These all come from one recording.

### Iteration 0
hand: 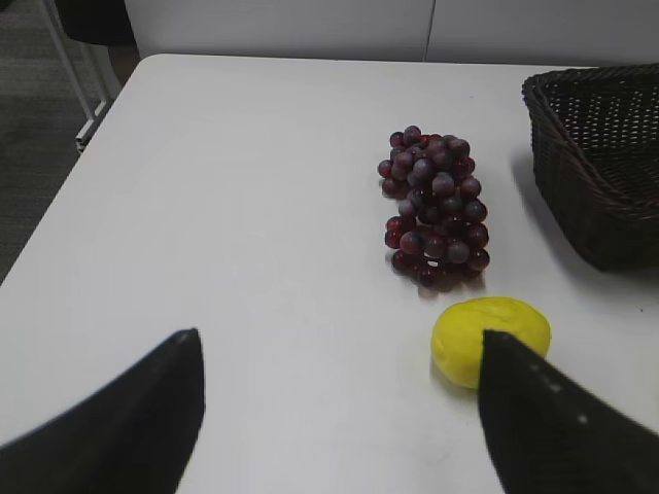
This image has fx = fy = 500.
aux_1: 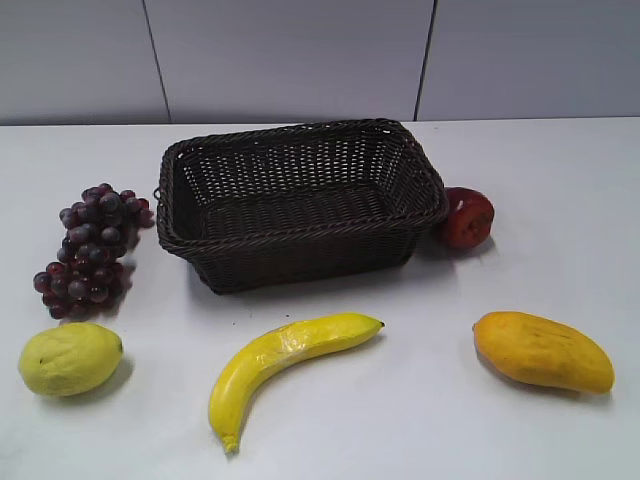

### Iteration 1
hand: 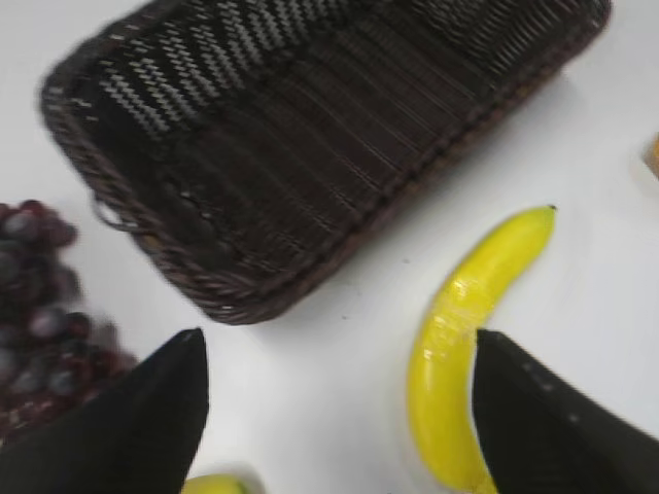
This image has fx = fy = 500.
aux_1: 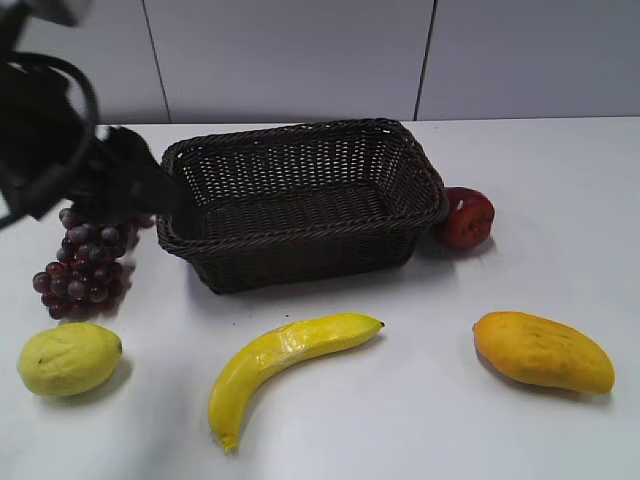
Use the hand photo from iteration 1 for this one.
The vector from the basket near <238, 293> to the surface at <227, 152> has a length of 158 mm.
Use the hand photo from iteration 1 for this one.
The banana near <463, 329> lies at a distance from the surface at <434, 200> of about 97 mm.

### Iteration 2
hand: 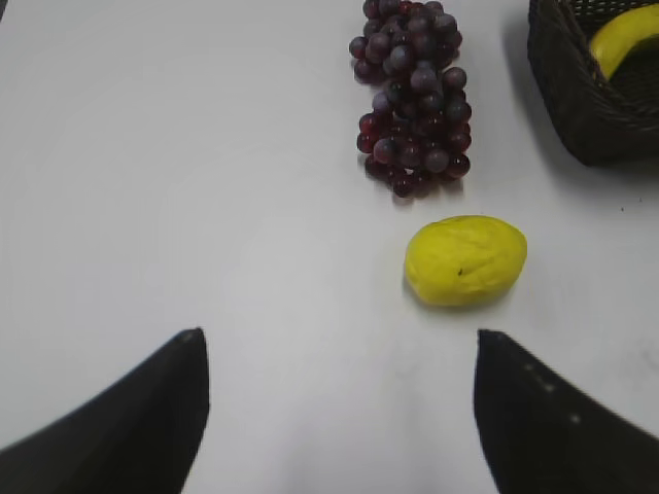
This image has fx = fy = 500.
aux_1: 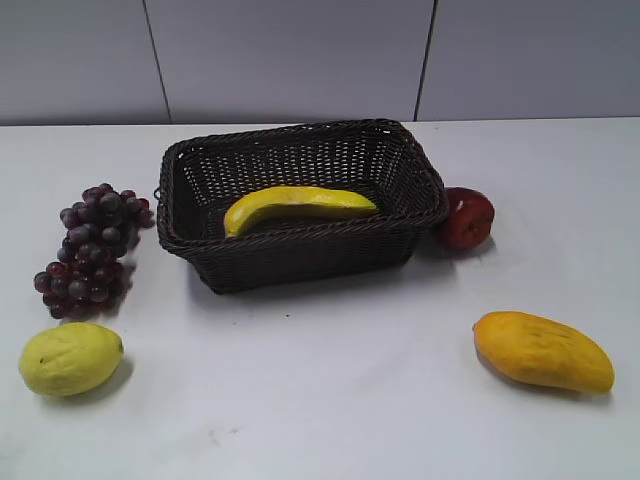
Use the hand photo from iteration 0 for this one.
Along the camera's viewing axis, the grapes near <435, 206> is 450 mm out.
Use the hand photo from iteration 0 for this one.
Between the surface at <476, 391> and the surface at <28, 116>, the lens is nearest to the surface at <476, 391>.
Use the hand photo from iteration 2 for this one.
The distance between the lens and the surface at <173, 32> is 473 mm.
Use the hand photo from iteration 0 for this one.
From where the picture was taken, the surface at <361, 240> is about 475 mm away.
